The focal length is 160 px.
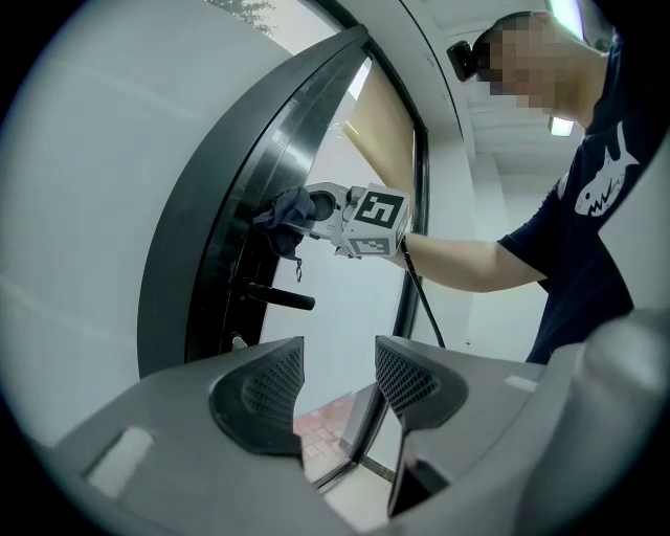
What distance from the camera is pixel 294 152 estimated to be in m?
0.285

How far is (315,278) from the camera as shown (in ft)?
1.201

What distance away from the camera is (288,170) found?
0.280m

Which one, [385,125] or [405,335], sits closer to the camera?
[385,125]

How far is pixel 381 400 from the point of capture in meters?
0.692

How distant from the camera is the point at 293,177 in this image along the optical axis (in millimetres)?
292

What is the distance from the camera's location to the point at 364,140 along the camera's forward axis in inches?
17.67

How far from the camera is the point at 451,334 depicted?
0.674m

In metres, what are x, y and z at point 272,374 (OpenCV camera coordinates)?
(-0.029, 0.050, 0.061)

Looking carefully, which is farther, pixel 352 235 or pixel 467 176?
pixel 467 176

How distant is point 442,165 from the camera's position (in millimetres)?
908

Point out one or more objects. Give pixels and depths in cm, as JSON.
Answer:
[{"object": "cloth", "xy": [281, 213], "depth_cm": 21.0}, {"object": "black lever handle", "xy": [280, 298], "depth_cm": 22.8}]

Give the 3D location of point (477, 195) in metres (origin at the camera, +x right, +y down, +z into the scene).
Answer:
(1.363, -0.674, 1.152)

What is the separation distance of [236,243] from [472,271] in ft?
1.248

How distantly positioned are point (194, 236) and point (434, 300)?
968 mm

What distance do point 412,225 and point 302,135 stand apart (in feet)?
2.514

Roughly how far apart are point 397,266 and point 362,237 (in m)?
0.584

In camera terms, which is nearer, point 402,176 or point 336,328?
point 336,328
